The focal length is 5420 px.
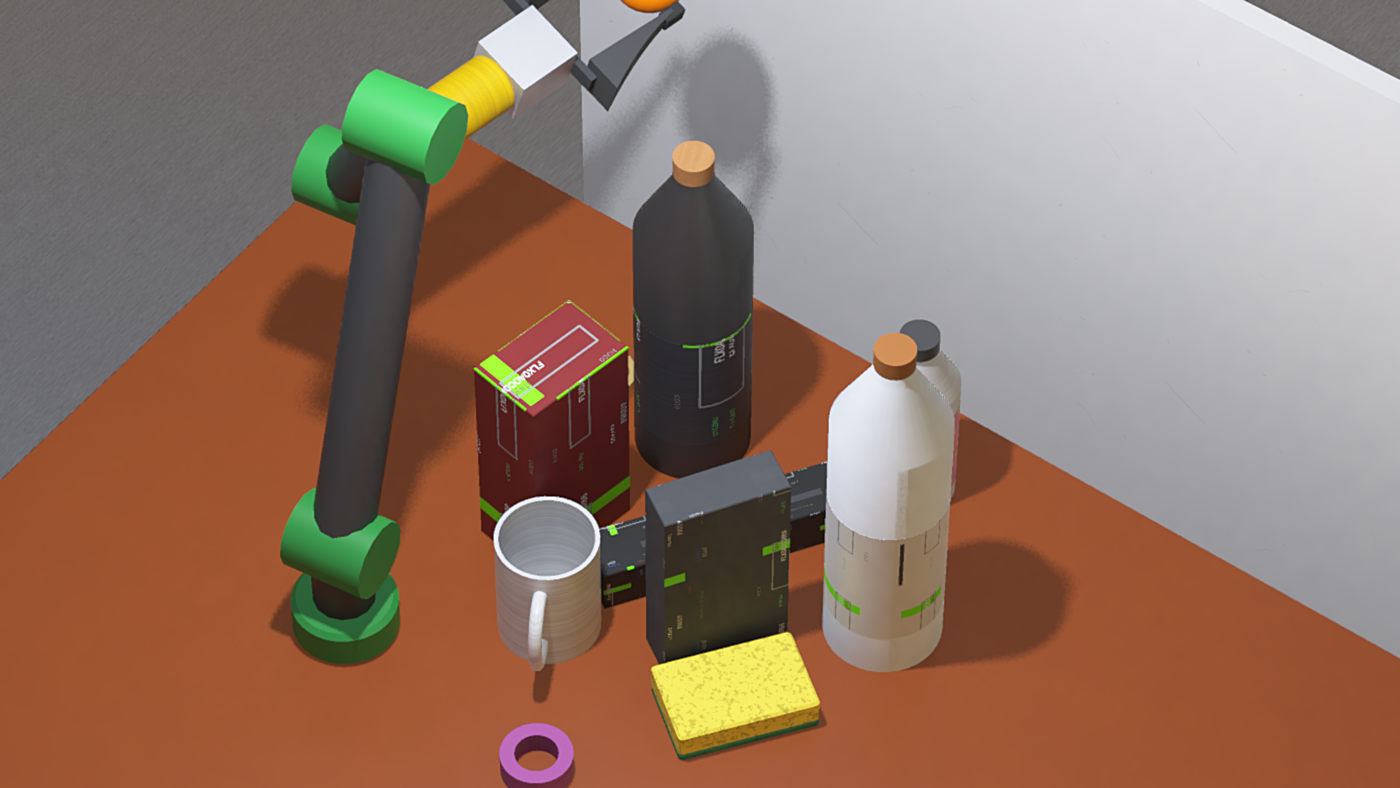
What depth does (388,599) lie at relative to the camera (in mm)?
3938

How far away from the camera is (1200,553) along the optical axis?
157.96 inches

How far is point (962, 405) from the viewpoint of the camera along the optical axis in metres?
4.543

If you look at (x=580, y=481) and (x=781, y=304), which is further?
(x=781, y=304)

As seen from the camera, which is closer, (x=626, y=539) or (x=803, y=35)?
(x=626, y=539)

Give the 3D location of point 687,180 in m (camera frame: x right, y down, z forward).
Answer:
(-0.009, -0.151, 3.843)

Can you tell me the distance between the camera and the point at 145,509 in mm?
4036

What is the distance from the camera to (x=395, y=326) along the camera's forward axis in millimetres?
3773

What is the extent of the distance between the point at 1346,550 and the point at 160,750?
40.04 inches

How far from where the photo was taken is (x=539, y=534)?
3945 mm

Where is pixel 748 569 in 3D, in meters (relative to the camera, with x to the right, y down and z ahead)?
(0.035, 0.126, 3.880)

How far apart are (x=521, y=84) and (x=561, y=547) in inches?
13.33

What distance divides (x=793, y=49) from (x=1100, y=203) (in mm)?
297

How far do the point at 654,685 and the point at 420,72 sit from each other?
1418mm

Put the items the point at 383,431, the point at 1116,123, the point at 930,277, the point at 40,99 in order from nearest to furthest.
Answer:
the point at 383,431 → the point at 1116,123 → the point at 930,277 → the point at 40,99

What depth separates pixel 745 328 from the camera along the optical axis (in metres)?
3.956

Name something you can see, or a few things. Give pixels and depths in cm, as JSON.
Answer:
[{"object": "bottle", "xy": [692, 319], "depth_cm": 391.4}, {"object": "box", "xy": [555, 419], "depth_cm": 387.6}]

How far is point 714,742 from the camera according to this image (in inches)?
152.90
